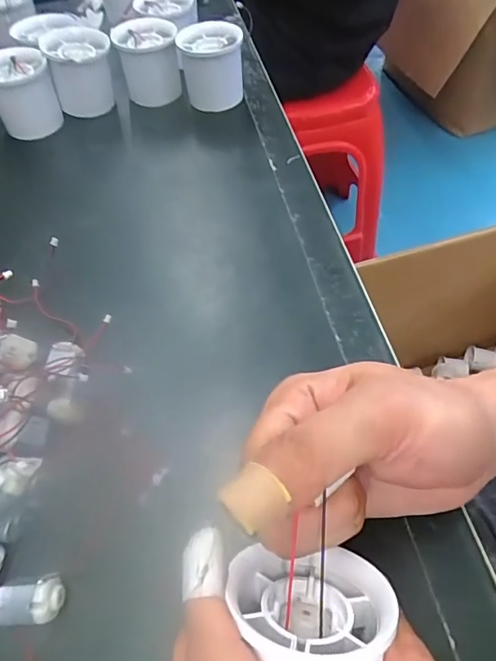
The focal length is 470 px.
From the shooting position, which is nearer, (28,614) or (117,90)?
(28,614)

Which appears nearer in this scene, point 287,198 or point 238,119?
point 287,198

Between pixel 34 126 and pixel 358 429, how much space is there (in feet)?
1.333

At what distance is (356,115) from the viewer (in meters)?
0.949

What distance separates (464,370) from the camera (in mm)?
1049

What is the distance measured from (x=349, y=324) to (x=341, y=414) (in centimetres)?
13.7

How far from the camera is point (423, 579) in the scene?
205 mm

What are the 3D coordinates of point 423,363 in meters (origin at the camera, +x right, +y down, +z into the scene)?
(0.401, 0.075, 1.068)

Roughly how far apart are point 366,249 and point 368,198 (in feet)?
0.437

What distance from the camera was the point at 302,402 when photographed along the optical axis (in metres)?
0.172

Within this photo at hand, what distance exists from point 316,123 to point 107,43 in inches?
24.00

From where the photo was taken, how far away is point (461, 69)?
1447mm

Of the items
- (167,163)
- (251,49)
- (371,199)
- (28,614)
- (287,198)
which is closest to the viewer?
(28,614)

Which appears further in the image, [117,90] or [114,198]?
[117,90]

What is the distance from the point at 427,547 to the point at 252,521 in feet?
0.388

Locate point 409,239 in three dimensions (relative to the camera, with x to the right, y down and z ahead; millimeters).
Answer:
(673, -378, 1947)

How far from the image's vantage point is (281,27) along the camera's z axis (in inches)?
34.05

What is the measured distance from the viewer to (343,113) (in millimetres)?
938

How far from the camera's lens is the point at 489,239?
0.759m

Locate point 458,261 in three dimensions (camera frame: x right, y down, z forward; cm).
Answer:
(34.8, -11.4, 77.4)

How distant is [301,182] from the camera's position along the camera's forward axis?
0.364 metres

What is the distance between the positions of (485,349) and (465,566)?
0.961m

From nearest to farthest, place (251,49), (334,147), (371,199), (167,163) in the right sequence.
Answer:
(167,163), (251,49), (334,147), (371,199)
